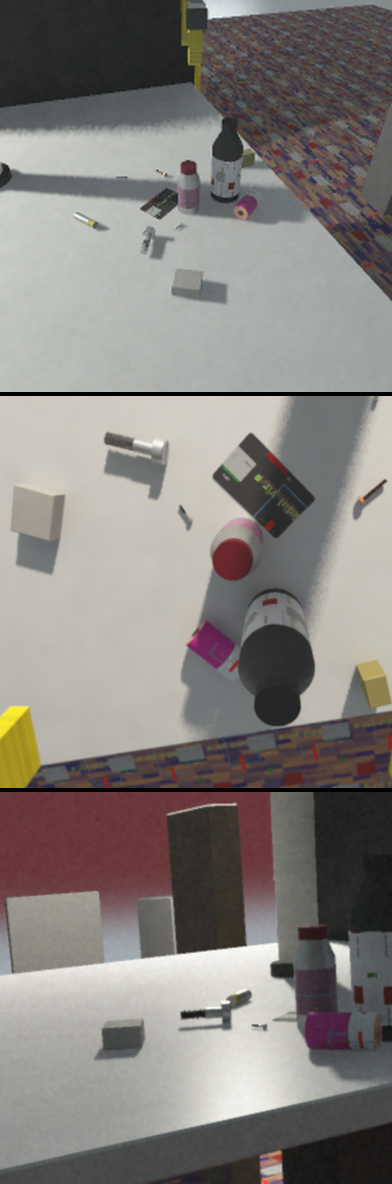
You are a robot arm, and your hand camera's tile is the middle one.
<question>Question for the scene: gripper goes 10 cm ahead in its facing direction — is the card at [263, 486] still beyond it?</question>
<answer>Yep.</answer>
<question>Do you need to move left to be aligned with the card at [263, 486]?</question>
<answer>Nope.</answer>
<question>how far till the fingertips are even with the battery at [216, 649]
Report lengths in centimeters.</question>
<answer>26.2 cm.</answer>
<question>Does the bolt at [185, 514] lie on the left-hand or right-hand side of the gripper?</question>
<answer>Left.</answer>
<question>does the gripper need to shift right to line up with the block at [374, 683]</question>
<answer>Yep.</answer>
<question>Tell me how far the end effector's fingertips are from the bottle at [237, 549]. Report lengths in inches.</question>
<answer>7.7 in.</answer>
